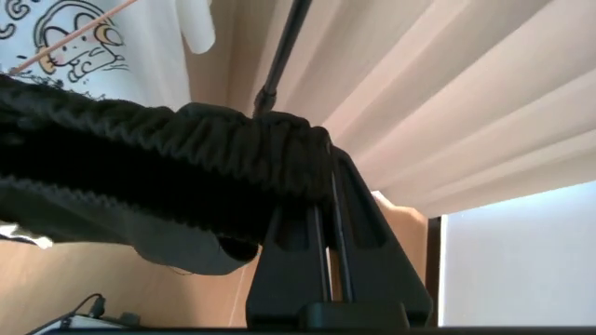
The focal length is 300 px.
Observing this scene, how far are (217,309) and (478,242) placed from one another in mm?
1048

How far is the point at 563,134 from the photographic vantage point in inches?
29.46

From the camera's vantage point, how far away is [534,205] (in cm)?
103.6

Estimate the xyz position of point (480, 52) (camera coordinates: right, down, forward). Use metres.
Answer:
(0.343, -0.214, 0.563)

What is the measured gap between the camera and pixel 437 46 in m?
0.595

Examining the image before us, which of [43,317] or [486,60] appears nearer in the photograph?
[486,60]

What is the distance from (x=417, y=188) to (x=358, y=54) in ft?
2.597

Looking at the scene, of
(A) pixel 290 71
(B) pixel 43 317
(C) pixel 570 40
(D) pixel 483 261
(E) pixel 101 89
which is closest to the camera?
(C) pixel 570 40

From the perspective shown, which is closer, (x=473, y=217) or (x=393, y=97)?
(x=393, y=97)

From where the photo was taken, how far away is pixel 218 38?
765mm

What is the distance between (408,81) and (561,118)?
0.365 meters

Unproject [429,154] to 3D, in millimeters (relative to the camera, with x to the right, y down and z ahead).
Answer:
(427, -41, 971)

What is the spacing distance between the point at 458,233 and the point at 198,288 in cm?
110.4

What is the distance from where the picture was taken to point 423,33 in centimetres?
56.5

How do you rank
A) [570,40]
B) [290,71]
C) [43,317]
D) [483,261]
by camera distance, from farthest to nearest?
[483,261], [43,317], [290,71], [570,40]

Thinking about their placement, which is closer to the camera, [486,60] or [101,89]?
[486,60]

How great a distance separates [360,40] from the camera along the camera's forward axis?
0.622 metres

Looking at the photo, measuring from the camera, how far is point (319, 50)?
72.1 centimetres

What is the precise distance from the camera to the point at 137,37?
0.529 m

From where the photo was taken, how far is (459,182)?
3.711ft

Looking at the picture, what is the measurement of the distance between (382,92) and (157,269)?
0.975 m

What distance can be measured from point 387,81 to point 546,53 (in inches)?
11.52

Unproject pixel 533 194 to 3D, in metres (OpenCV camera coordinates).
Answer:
(0.822, 0.095, 1.043)
